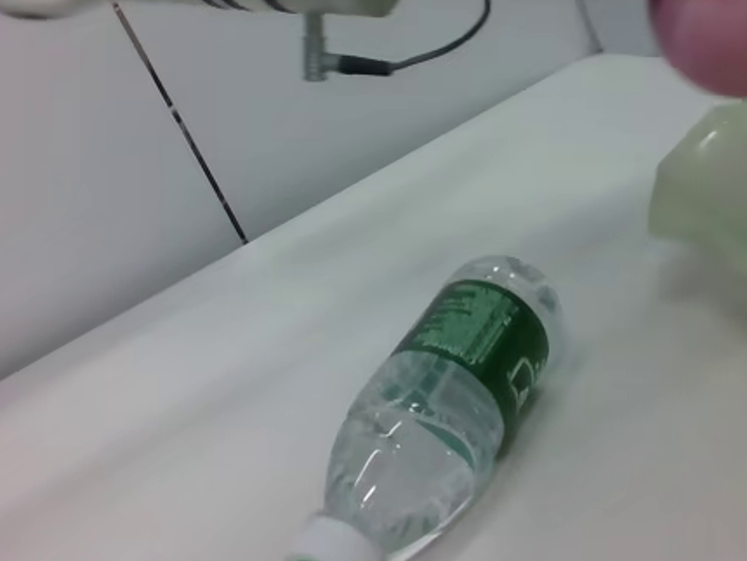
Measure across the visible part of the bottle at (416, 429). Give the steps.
Real span: about 6.1 cm
Endpoints: (356, 397), (490, 470)
Span in the image = sqrt((490 - 356)^2 + (470 - 397)^2) = 153 px
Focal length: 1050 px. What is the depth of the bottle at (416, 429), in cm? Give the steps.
Depth = focal length * real span / span in the image = 1050 * 6.1 / 153 = 41.9 cm
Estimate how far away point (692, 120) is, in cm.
70.5
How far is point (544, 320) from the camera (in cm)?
46.8
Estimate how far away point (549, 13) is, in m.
0.932
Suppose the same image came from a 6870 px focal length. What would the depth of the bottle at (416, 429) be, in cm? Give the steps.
Depth = focal length * real span / span in the image = 6870 * 6.1 / 153 = 273.9 cm
